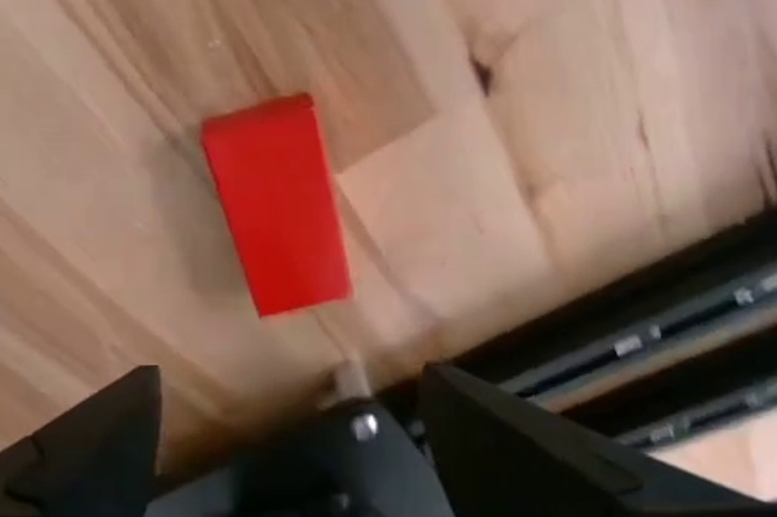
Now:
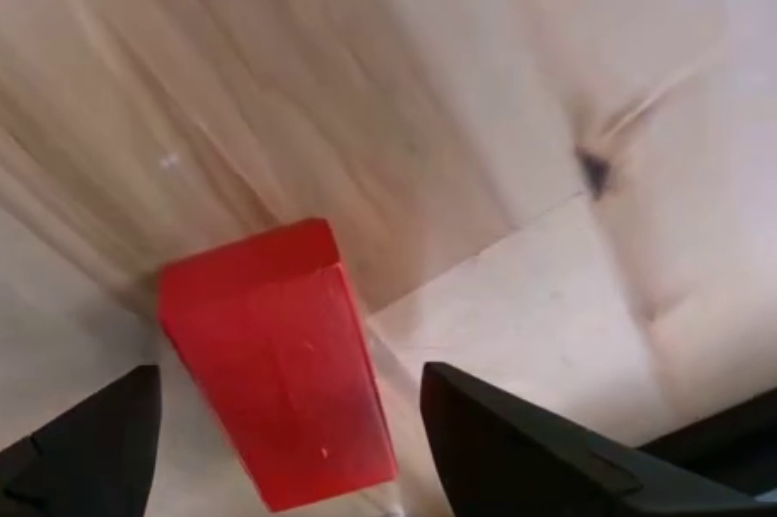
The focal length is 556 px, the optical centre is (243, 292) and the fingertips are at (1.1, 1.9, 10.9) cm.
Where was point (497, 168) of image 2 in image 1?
[420, 66]
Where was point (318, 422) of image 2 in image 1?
[298, 246]
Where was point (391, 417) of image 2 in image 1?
[349, 257]
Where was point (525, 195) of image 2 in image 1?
[439, 88]
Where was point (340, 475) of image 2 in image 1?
[310, 289]
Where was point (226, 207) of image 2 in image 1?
[246, 79]
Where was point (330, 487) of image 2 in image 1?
[304, 297]
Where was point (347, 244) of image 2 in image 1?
[323, 116]
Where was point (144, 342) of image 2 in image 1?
[185, 179]
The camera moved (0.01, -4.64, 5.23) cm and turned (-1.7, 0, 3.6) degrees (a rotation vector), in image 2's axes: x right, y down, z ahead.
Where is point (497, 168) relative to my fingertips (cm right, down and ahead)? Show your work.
Match in image 1: (420, 66)
Lens distortion: small
Corrected for the turn = (420, 66) rotated by (1.7, 0, -3.6) degrees = (407, 36)
Shift in y = 36 - 168 = -132 px
Pixels from centre = 36 - 292 = -256 px
Depth = (focal length * move down - pixels from centre * move ahead) / shift = (556 * (-4.64) - (-256) * 5.23) / (-132) = (-2579.84 - (-1338.88)) / (-132) = -1240.96 / (-132) = 9.4 cm
Right of the camera = (x - centre x) * depth / focal length = (497 - 243) * 9.4 / 556 = 4.3 cm
Down from the camera = (y - centre y) * depth / focal length = (168 - 292) * 9.4 / 556 = -2.1 cm
Offset = (right, down, depth) - fingertips = (4.3, -2.1, 9.4) - (1.1, 1.9, 10.9) = (3.2, -4.0, -1.5) cm
Between the fingers? no
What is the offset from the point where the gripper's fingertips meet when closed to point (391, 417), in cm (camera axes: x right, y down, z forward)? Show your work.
Match in image 1: (349, 257)
Lens distortion: small
Corrected for the turn = (349, 257) rotated by (1.7, 0, -3.6) degrees = (346, 234)
Shift in y = 234 - 417 = -183 px
Pixels from centre = 234 - 292 = -58 px
Depth = (focal length * move down - pixels from centre * move ahead) / shift = (556 * (-4.64) - (-58) * 5.23) / (-183) = (-2579.84 - (-303.34)) / (-183) = -2276.5 / (-183) = 12.4 cm
Right of the camera = (x - centre x) * depth / focal length = (391 - 243) * 12.4 / 556 = 3.3 cm
Down from the camera = (y - centre y) * depth / focal length = (417 - 292) * 12.4 / 556 = 2.8 cm
Offset = (right, down, depth) - fingertips = (3.3, 2.8, 12.4) - (1.1, 1.9, 10.9) = (2.2, 0.9, 1.5) cm
Between the fingers? maybe
